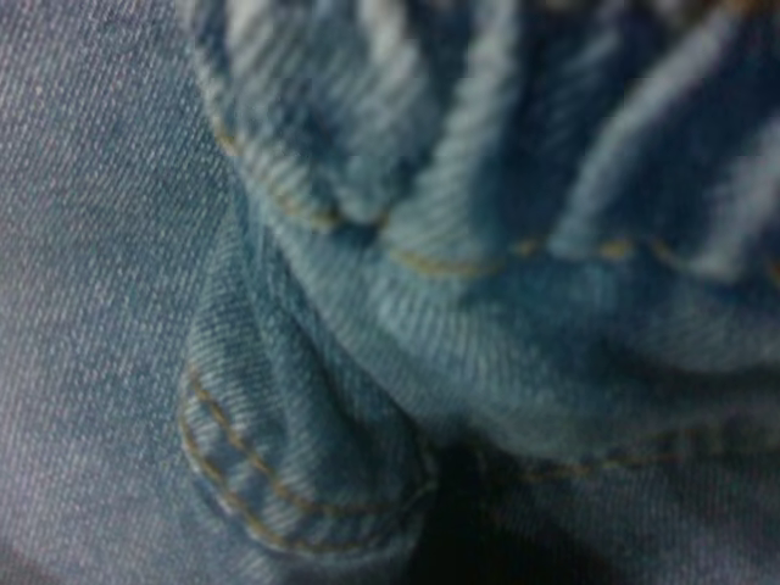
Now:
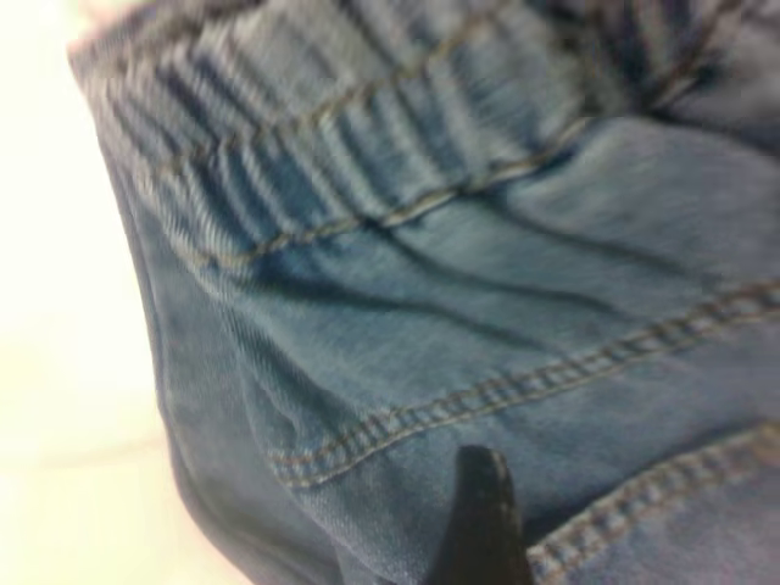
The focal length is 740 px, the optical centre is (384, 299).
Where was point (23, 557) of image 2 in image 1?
out of view
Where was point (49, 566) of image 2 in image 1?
out of view
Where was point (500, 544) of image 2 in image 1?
on the gripper
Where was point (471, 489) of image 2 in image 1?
on the gripper
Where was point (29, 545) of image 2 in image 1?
out of view
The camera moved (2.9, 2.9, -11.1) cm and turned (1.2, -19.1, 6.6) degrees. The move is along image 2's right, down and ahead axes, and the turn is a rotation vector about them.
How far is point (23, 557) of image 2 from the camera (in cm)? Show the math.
Same point in image 1: out of view, so can't triangulate
Depth by eye ≈ 29.9 cm
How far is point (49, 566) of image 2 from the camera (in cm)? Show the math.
Same point in image 1: out of view, so can't triangulate
Depth by eye ≈ 29.7 cm
